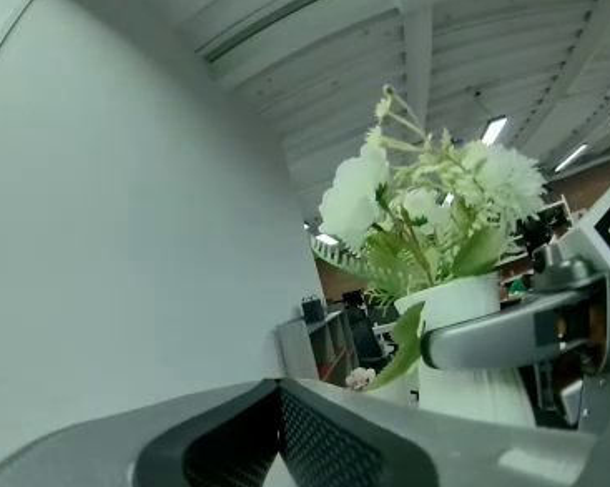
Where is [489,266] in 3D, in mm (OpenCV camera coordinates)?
(106, 12, 127)

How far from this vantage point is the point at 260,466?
0.079 meters

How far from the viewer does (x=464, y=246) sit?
13.1cm

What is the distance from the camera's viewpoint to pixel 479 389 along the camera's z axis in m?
0.115

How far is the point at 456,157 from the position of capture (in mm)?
129

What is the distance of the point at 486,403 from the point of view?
0.368 ft

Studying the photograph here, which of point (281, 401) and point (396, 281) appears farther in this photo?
point (396, 281)

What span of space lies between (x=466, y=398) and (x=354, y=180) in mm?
147

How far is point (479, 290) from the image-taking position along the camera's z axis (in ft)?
0.419

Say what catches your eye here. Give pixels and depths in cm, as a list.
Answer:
- white bouquet (429,210): 15.1 cm

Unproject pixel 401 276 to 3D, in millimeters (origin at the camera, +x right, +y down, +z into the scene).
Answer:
(63, 21, 158)

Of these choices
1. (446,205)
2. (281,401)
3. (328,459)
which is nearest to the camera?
(328,459)

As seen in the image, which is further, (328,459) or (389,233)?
(389,233)

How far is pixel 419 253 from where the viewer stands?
150mm

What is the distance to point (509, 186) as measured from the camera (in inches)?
4.85

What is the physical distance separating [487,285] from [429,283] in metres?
0.034

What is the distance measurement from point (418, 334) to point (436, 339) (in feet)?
0.033
